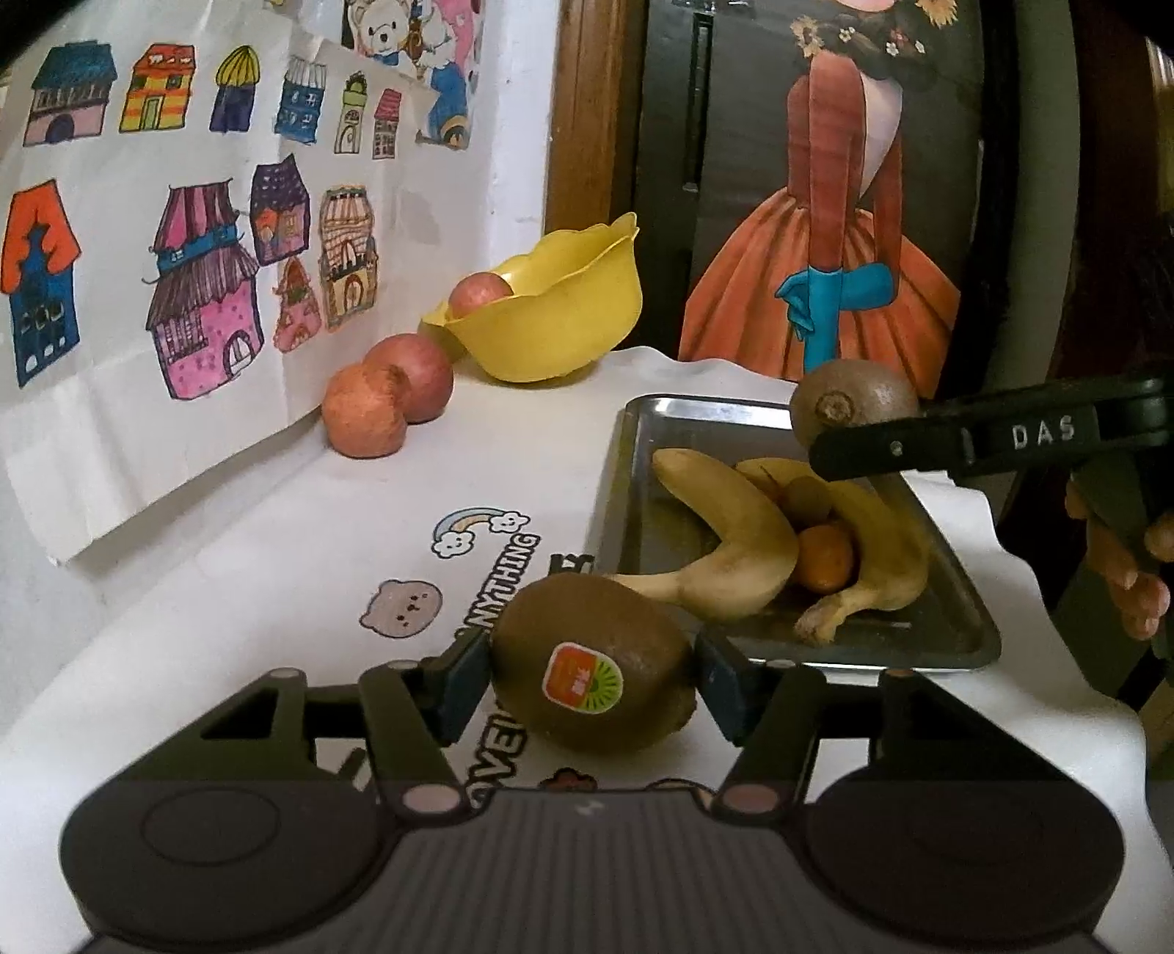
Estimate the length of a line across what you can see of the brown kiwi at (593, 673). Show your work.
True size ≈ 4.9 cm
Endpoints: (593, 575), (593, 753)
Apparent size = 753 - 575 = 178 px
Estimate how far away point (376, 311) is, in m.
0.385
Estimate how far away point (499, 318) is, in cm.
41.0
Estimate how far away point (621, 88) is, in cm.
52.2
